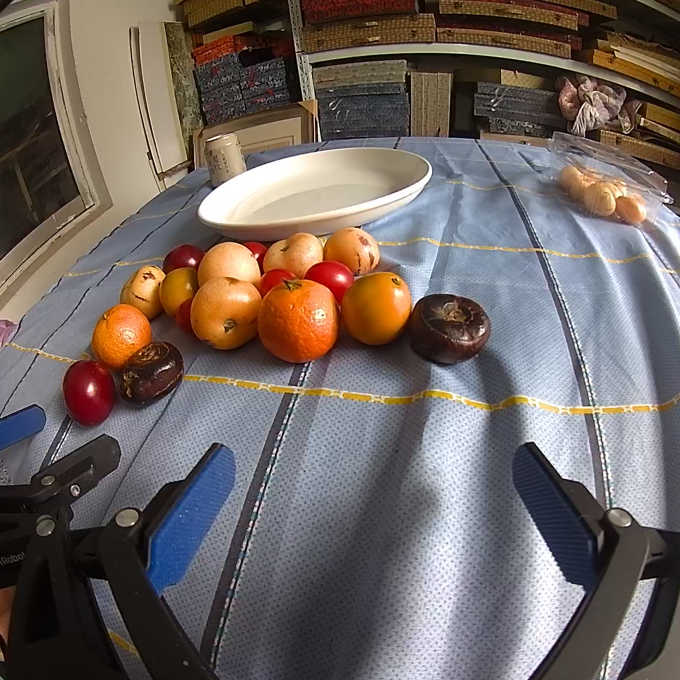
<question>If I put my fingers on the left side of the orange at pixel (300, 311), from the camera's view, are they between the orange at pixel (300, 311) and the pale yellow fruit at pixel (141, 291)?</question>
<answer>Yes</answer>
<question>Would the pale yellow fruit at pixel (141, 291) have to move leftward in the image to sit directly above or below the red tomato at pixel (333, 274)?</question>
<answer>No</answer>
